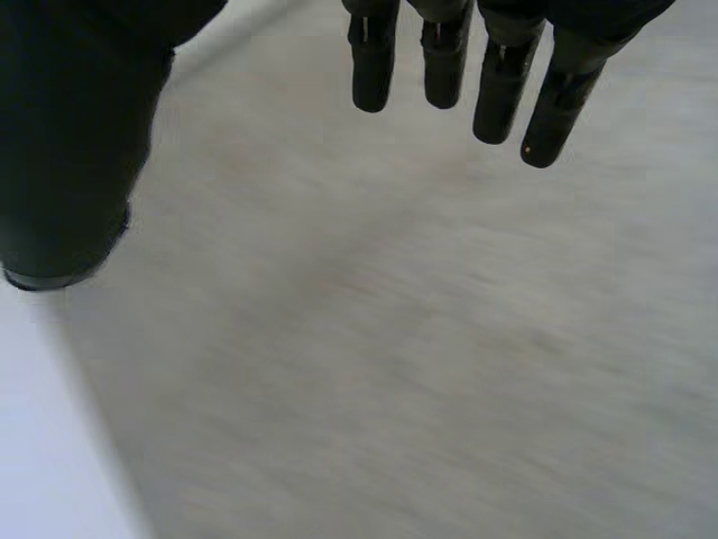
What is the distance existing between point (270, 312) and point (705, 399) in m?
0.582

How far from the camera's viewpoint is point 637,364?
22.25 inches

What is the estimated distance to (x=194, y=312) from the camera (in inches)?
27.31

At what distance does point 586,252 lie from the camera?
2.096 ft

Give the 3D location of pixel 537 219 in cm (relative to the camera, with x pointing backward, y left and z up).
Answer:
(-67.1, -27.8, 7.0)

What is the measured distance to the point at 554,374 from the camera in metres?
0.575

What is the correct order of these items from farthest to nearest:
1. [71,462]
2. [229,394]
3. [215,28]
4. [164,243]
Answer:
[215,28]
[164,243]
[229,394]
[71,462]

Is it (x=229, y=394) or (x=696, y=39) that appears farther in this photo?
(x=696, y=39)

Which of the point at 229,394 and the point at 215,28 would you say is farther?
the point at 215,28

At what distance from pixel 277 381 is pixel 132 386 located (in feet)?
0.739

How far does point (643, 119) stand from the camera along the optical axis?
0.718 meters

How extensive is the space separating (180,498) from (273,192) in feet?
1.578

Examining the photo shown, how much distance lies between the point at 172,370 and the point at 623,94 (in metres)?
0.859

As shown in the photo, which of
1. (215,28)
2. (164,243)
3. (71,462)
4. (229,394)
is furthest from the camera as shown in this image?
(215,28)

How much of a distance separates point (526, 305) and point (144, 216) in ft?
2.162

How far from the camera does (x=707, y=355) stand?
55.8 cm

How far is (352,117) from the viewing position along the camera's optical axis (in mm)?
811

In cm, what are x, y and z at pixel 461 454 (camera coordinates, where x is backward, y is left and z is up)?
(-55.3, -13.4, -23.7)

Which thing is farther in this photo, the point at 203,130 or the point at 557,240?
the point at 203,130

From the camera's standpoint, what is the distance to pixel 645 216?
649 millimetres

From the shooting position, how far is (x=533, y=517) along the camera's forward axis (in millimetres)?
513

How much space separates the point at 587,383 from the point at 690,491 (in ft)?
0.493

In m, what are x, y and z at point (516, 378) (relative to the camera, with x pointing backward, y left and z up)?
(-0.581, -0.213, -0.149)
